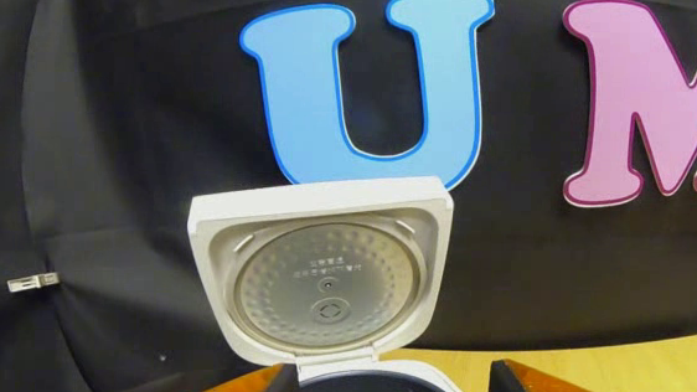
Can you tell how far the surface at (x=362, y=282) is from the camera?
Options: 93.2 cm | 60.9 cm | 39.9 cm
39.9 cm
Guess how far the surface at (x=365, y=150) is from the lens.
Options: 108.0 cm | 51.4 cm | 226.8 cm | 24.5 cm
51.4 cm
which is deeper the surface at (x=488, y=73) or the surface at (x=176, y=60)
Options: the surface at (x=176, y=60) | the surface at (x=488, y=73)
the surface at (x=176, y=60)
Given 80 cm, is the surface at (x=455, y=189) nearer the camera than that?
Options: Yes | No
Yes
